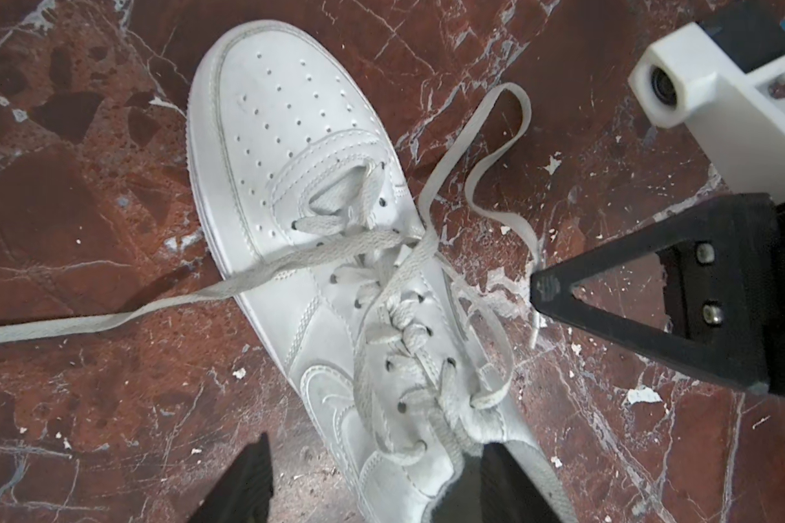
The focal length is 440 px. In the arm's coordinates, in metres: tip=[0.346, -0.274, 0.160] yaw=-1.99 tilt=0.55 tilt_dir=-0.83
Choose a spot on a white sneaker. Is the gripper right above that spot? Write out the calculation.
White sneaker: pixel (301, 193)
Spot straight below the gripper: (319, 360)
Gap right in the image ≈ -0.009 m
Gap up in the image ≈ 0.064 m
Image right, in the arm's axes = (cos(yaw), sin(yaw)) = (cos(-1.99), sin(-1.99)) = (-0.407, -0.913)
Image up, in the arm's axes = (-sin(yaw), cos(yaw)) = (0.913, -0.407)
Move = gap right × image right + gap up × image up = -0.009 × (-0.407, -0.913) + 0.064 × (0.913, -0.407) = (0.062, -0.018) m
New position = tip + move = (0.346, -0.274) + (0.062, -0.018) = (0.408, -0.292) m
Distance to move = √(0.062² + (-0.018)²) = 0.065 m
Lined up (within 0.02 m)? 0.065 ≥ 0.02, so no
